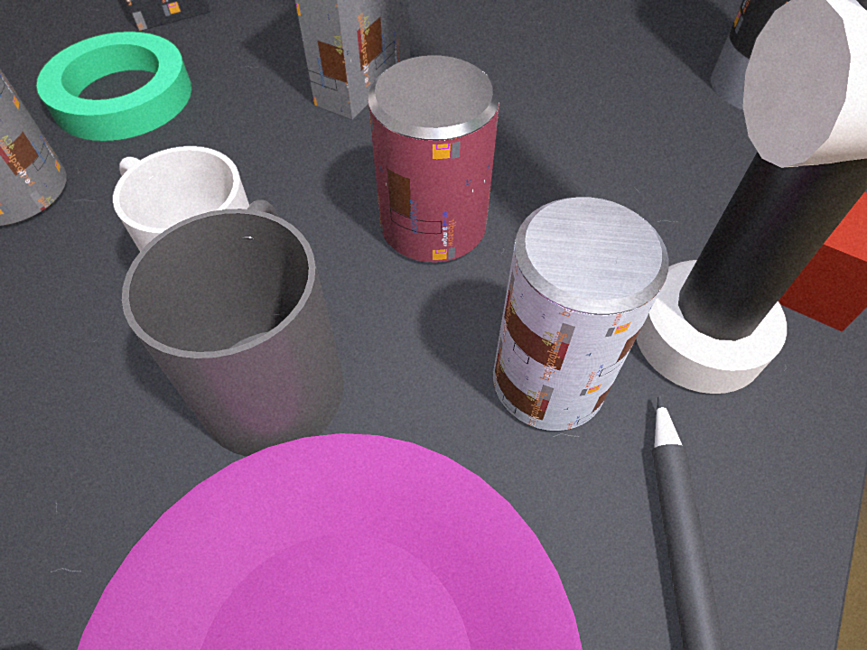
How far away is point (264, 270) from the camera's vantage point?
0.329 m

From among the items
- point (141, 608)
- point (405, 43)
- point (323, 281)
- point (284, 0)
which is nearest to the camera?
point (141, 608)

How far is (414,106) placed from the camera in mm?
333

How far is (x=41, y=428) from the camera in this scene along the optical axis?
34.6 centimetres

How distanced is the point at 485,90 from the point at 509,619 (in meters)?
0.273

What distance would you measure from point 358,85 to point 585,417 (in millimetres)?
317

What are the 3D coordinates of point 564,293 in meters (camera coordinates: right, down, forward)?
(0.053, -0.013, 0.248)

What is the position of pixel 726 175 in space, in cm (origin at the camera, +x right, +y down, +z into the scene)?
(22.2, -11.3, 46.3)

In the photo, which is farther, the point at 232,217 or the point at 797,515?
the point at 797,515

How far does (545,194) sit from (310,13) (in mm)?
213

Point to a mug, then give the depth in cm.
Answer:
(231, 305), 34.7 cm

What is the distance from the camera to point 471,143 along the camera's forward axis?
13.15 inches

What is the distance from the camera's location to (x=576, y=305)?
24.7 centimetres

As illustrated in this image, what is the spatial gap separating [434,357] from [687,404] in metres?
0.150

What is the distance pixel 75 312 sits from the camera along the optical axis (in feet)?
1.280

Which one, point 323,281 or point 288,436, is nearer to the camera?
point 288,436

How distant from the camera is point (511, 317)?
0.288 m

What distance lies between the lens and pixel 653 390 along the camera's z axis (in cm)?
36.0
